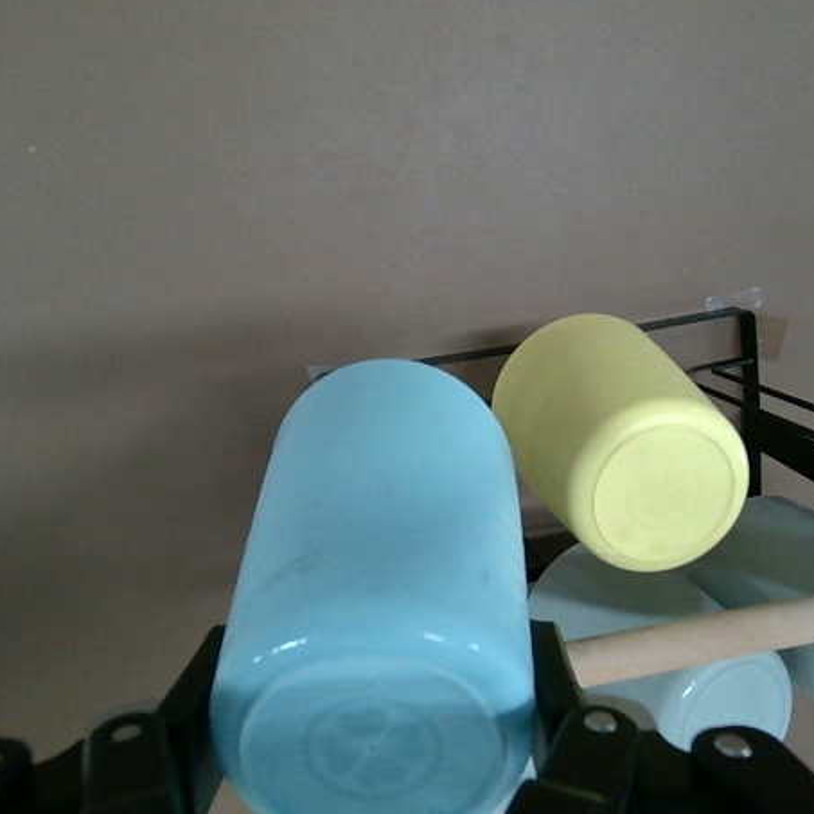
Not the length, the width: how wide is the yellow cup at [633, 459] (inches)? 2 inches
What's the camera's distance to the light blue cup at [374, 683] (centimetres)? 11 centimetres
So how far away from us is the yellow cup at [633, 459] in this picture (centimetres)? 20 centimetres
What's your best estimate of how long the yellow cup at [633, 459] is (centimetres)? 10 centimetres
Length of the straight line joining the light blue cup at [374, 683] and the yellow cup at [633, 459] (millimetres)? 112 millimetres
